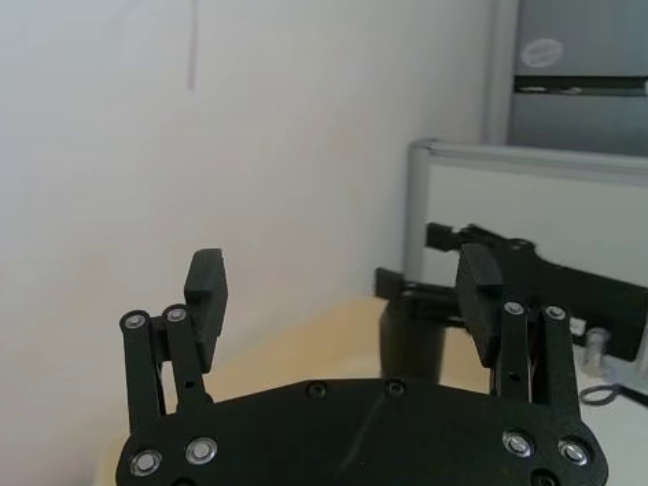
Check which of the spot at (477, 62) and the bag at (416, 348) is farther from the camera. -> The spot at (477, 62) is deeper.
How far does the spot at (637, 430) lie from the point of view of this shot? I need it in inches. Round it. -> About 22 inches from the camera.
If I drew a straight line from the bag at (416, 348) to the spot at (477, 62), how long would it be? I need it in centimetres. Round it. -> They're about 74 centimetres apart.
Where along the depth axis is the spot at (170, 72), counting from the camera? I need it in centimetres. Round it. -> 43 centimetres, roughly.
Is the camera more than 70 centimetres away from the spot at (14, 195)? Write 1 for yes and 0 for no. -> 0
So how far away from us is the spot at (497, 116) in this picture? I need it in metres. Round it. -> Around 1.00 metres.
